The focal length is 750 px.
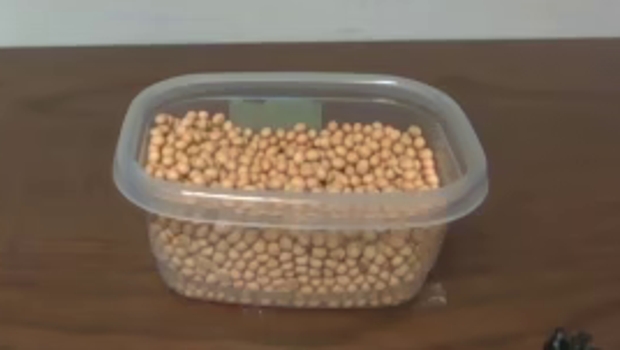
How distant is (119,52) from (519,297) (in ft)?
1.18

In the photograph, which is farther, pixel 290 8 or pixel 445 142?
pixel 290 8

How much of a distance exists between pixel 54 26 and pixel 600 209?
0.41 meters

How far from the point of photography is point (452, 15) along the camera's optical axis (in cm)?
62.5

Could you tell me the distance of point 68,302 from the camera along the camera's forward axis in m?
0.34

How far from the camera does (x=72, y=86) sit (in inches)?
21.10

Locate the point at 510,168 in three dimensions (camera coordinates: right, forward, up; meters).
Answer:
(0.113, 0.475, 0.004)

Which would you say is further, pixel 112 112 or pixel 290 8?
pixel 290 8

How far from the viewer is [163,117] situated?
1.219ft

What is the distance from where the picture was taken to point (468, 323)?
0.36m

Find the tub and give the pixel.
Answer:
(301, 193)

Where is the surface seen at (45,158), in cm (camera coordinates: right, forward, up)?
(-16.6, 45.0, 1.0)

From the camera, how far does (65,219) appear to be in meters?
0.40

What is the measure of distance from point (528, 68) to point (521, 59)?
15 mm

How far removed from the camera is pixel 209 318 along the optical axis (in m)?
0.35

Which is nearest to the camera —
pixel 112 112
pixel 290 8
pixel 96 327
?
pixel 96 327

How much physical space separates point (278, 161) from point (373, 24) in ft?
0.88

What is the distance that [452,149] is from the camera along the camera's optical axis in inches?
14.06
